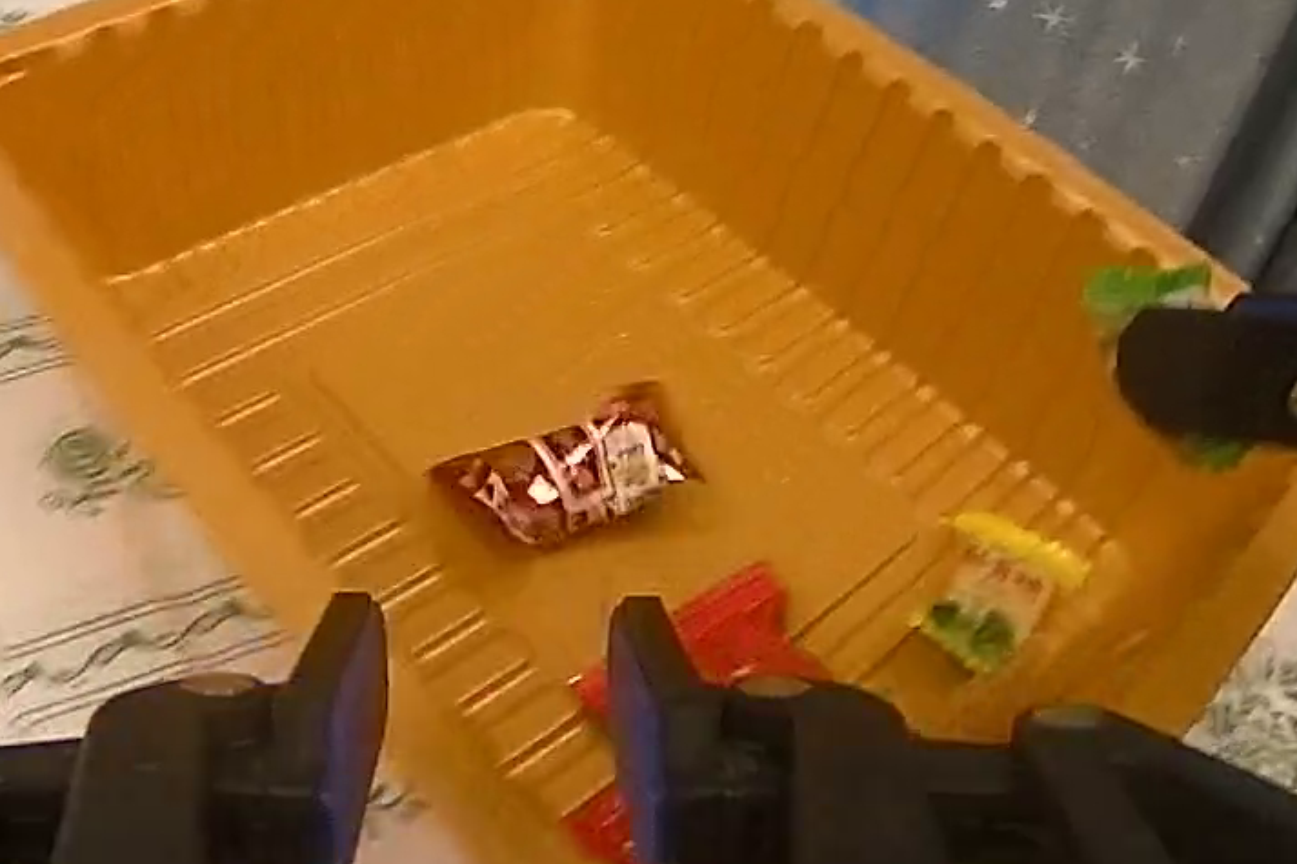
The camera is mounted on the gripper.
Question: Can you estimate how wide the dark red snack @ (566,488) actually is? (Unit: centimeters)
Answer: Side to side, the width of the dark red snack @ (566,488) is about 2 centimeters.

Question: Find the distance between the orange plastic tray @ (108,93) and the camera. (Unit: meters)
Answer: Along the camera's viewing axis, the orange plastic tray @ (108,93) is 0.30 meters out.

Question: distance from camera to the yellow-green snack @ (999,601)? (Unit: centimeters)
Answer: Relative to the camera, the yellow-green snack @ (999,601) sits at a depth of 27 centimeters.

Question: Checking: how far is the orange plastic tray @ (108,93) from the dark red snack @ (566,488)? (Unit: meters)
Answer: In the real scene, the orange plastic tray @ (108,93) and the dark red snack @ (566,488) are separated by 0.14 meters, point to point.

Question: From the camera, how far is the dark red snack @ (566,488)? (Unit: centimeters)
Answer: Along the camera's viewing axis, the dark red snack @ (566,488) is 28 centimeters out.

